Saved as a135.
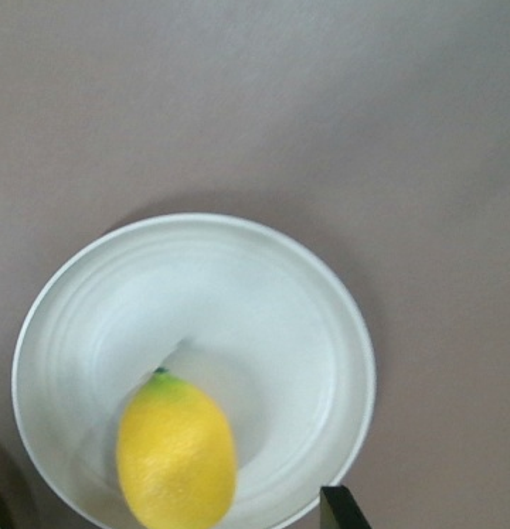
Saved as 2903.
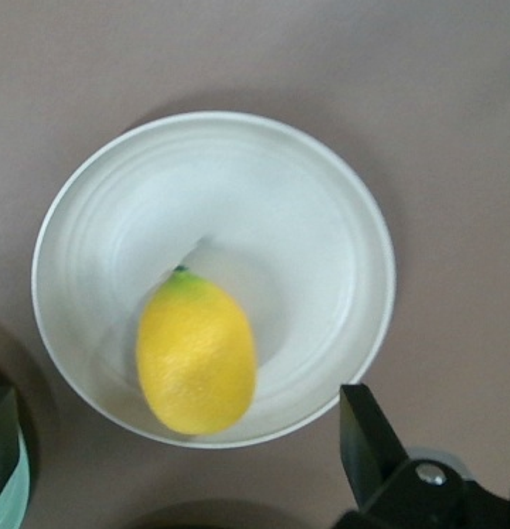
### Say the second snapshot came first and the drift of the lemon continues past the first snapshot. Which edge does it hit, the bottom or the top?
the bottom

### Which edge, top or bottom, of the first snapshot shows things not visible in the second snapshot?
top

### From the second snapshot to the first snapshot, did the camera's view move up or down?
up

